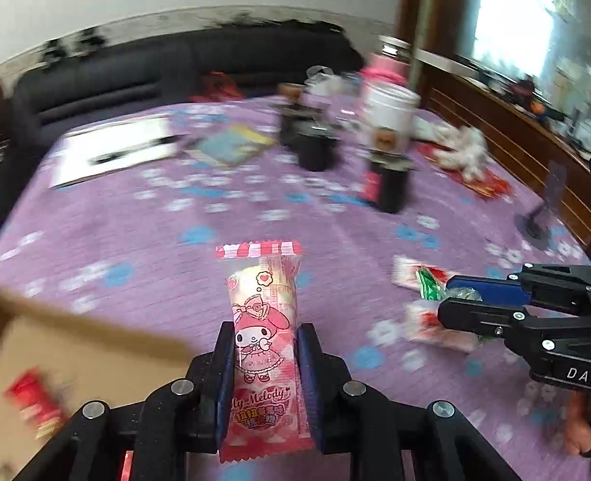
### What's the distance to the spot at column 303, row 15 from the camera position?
130.1 cm

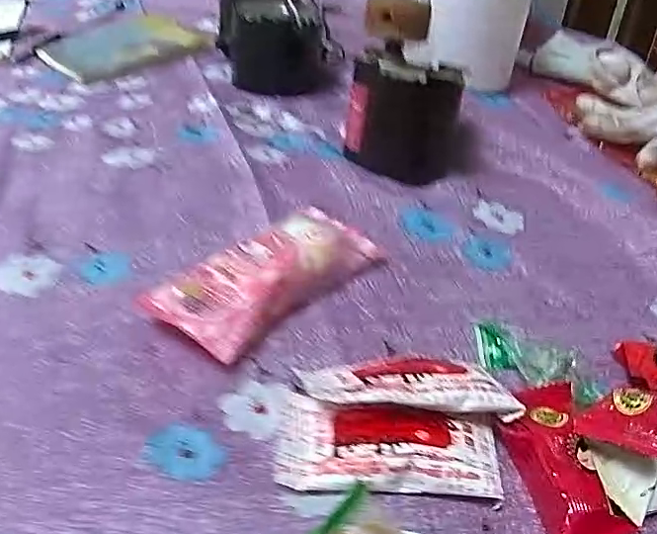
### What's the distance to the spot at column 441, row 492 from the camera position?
17.8 cm

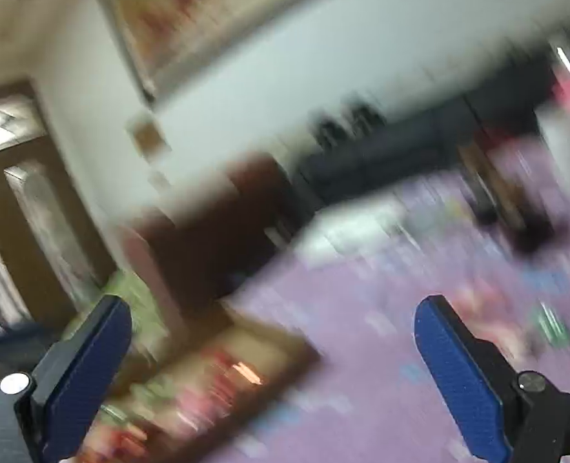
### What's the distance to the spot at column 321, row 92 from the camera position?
194.0 cm

